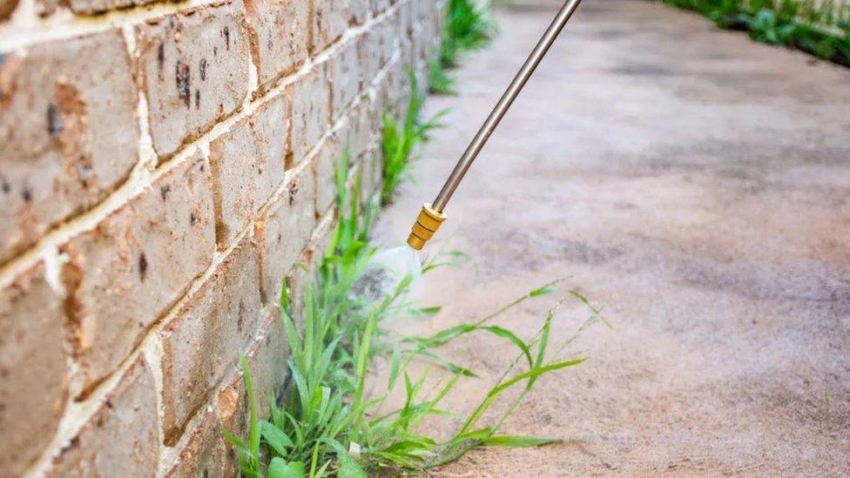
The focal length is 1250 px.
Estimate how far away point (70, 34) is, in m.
0.718
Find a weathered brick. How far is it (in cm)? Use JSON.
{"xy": [137, 268], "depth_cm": 78.7}
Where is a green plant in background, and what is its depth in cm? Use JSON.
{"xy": [403, 141], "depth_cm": 177.1}
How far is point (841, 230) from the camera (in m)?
1.558
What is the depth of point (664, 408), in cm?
114.1
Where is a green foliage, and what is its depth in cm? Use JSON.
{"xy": [347, 360], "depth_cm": 113.5}
